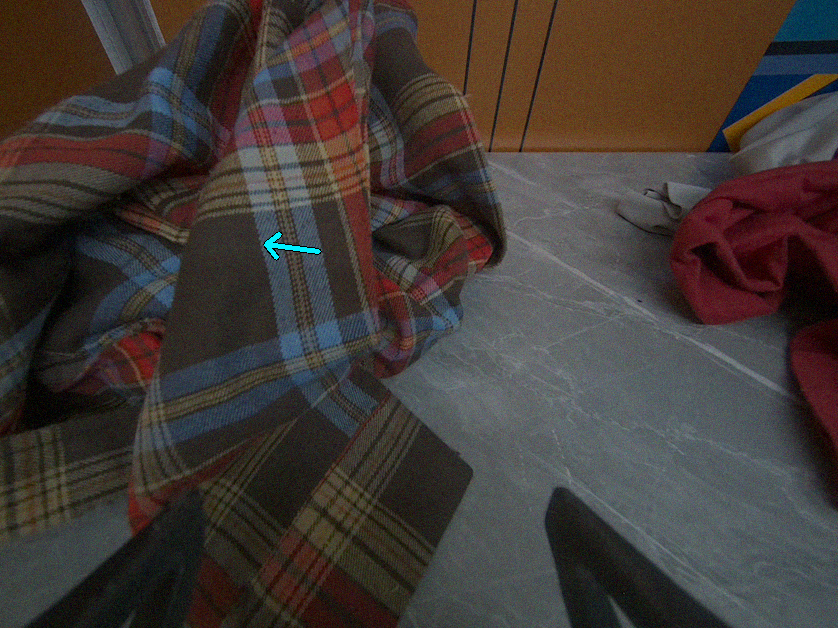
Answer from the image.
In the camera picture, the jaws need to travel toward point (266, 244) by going up.
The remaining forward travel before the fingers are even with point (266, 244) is 0.06 meters.
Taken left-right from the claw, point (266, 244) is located 0.04 meters left.
